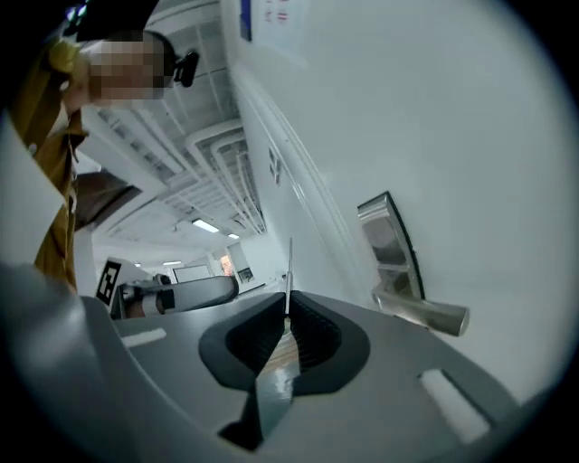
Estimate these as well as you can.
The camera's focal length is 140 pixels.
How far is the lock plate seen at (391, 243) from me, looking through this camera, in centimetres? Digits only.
17.4
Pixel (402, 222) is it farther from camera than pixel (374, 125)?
Yes.
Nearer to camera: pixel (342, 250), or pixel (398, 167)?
pixel (398, 167)
